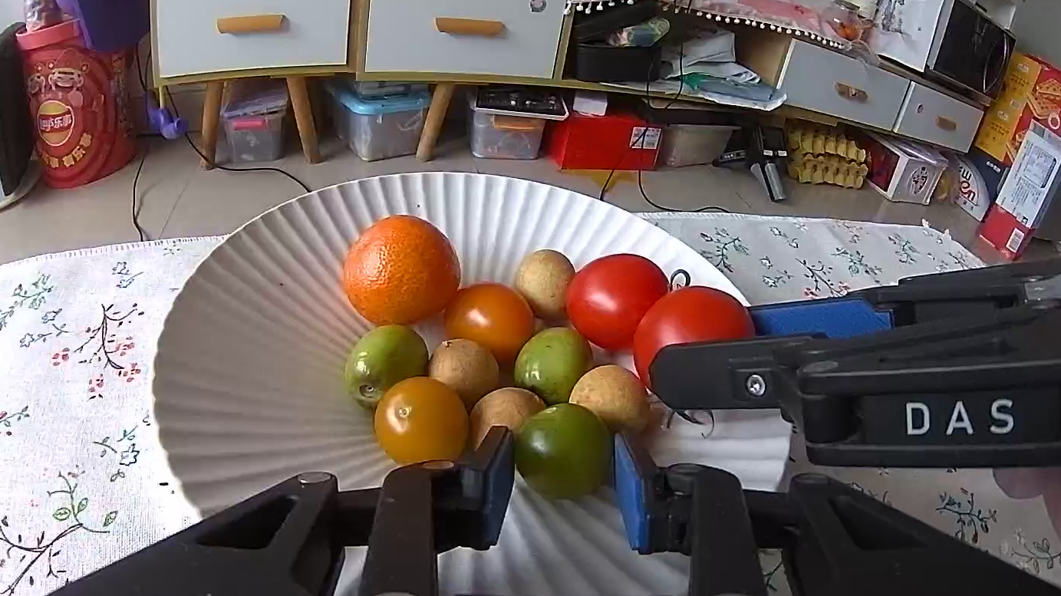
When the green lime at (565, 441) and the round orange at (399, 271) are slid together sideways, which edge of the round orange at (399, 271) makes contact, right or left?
right
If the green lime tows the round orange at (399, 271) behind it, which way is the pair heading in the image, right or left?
right
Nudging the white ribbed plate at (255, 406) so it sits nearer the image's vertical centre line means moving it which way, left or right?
right
